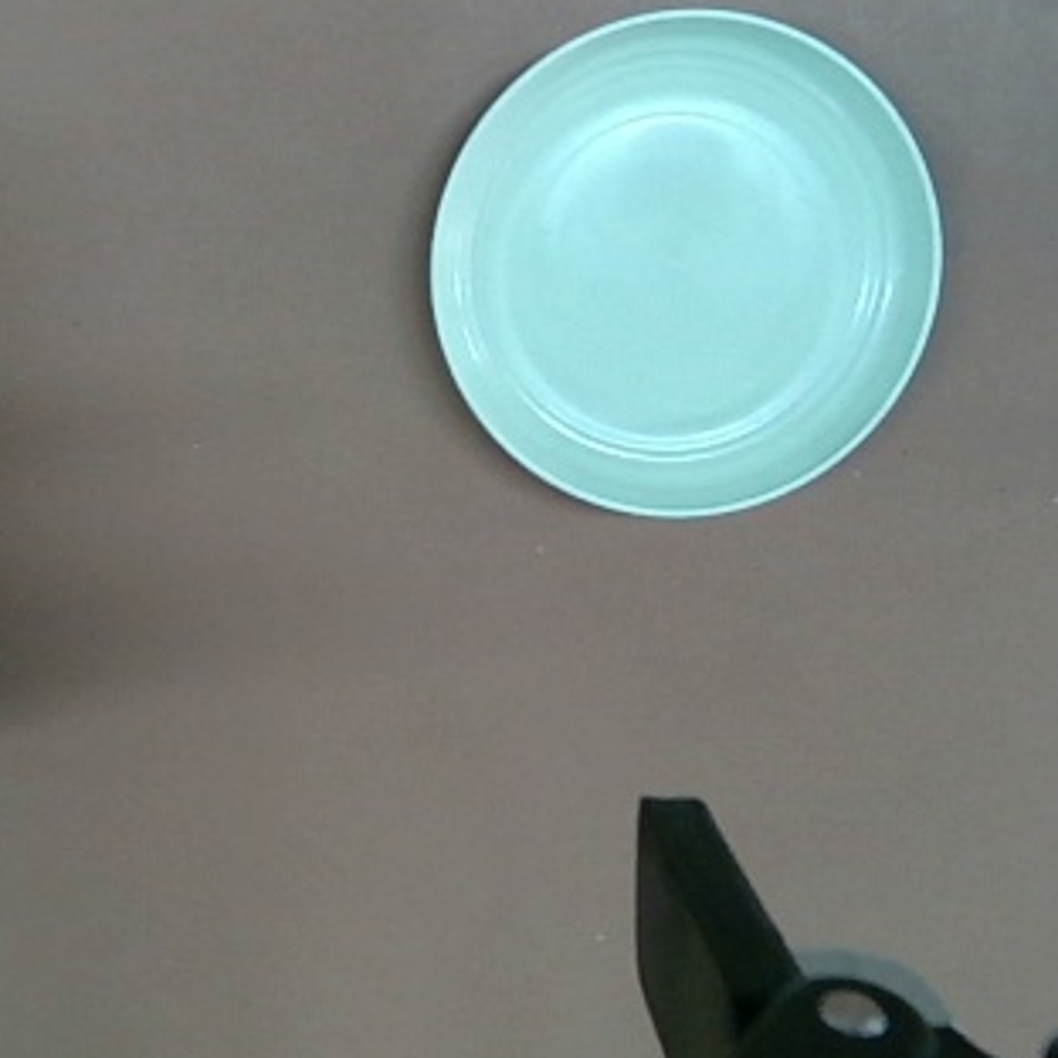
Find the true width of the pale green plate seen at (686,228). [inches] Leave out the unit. 7.9
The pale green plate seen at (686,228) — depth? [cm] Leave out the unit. 52.8
